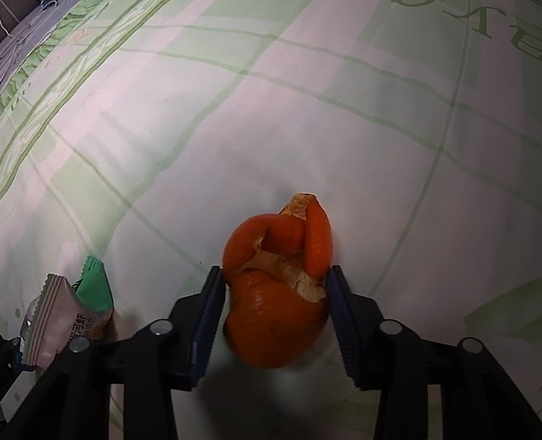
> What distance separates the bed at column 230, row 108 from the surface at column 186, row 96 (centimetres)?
4.5 cm.
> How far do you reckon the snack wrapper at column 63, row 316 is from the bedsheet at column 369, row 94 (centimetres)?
21.4 cm.
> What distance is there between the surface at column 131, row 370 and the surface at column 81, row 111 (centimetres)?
28.3 cm.
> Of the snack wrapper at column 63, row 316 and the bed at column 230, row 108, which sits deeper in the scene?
The bed.
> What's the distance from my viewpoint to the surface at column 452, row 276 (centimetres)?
11.6 cm.
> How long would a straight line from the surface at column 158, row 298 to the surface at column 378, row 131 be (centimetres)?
15.5 cm.
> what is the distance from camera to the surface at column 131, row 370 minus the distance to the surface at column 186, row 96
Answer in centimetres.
-13.8 cm.
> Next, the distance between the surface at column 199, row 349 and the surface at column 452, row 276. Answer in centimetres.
11.5 cm.
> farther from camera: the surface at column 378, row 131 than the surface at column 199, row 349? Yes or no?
Yes.
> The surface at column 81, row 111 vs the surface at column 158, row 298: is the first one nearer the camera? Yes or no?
No.
